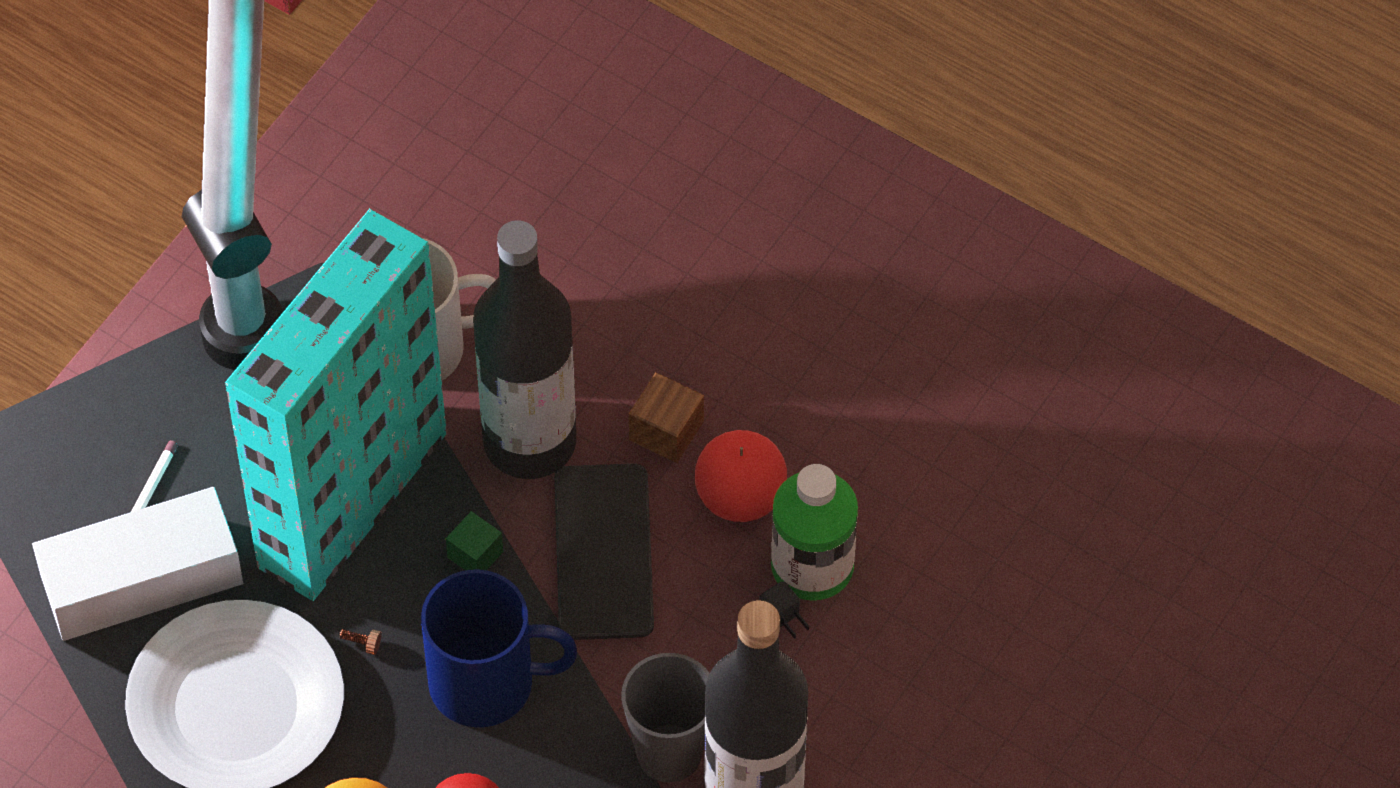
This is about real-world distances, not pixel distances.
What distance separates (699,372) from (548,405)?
187mm

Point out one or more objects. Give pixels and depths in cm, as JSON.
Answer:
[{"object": "bottle", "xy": [524, 363], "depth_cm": 343.9}]

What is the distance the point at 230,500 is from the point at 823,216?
21.71 inches

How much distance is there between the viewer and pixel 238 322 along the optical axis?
3604 mm

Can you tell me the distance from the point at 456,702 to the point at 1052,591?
48.4cm

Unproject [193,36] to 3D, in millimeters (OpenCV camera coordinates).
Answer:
(-550, -388, 4846)

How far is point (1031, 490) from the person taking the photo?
3589mm

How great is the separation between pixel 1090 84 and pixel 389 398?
154.7cm

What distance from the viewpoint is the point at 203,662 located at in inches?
137.94

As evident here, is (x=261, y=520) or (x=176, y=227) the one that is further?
(x=176, y=227)

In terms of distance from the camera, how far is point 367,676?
3.50 m

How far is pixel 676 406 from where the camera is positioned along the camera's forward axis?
3.58m

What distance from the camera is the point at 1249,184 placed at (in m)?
4.75

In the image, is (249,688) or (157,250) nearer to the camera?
(249,688)

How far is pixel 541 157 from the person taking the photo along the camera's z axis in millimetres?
3752

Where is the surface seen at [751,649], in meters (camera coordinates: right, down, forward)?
(0.037, 0.183, 3.201)

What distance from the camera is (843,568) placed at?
3.51m
